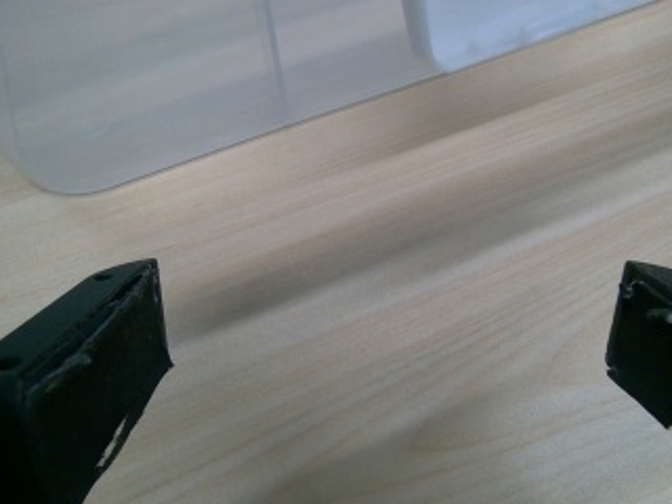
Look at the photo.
How far does the camera sit from the point at <91, 397>? Tell me briefly.
Close to 6.9 centimeters.
From the camera's point of view, is the point at <143, 385> or the point at <591, 414> farther away? Tell me briefly.
Looks like the point at <591, 414>.
Can you tell how far the point at <139, 448> is from the camera? Tell me briefly.
Depth: 12.6 centimeters.
how far away is the point at <591, 414> from the point at <91, 397>
Tell me briefly.
Approximately 12.5 centimeters.
distance camera the point at <589, 368>
Tell me briefly.
Estimated at 13.1 centimeters.
The point at <505, 85> from the point at <47, 192>, distance? Tell me briefly.
Approximately 16.9 centimeters.
Tell me the distance from the viewpoint to the point at <505, 85>. Answer in a sentence.
I'd say 17.1 centimeters.
